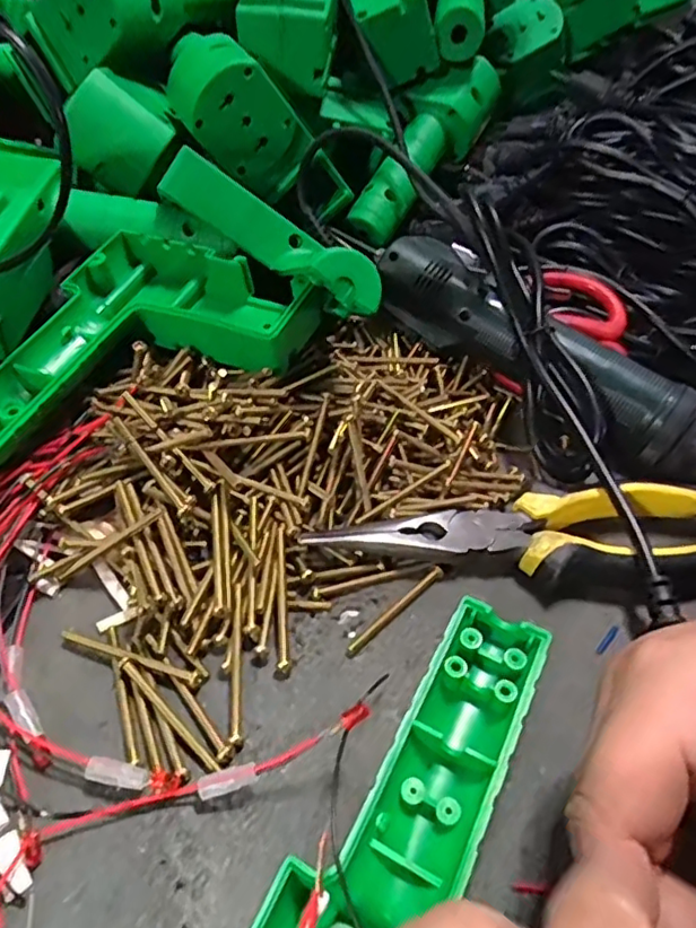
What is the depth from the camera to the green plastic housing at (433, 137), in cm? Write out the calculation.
Edge pixels: (482, 55), (358, 234)
Actual size across the line of sight: about 15.1 cm
Apparent size = sqrt((482 - 358)^2 + (234 - 55)^2) = 218 px
Focal length: about 650 px
Distance from the camera = focal length * actual size / apparent size = 650 * 15.1 / 218 = 45.0 cm
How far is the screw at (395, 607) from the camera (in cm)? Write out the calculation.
Edge pixels: (346, 655), (442, 568)
Actual size across the line of sight: about 5.1 cm
Apparent size = sqrt((442 - 346)^2 + (655 - 568)^2) = 130 px
Distance from the camera = focal length * actual size / apparent size = 650 * 5.1 / 130 = 25.5 cm
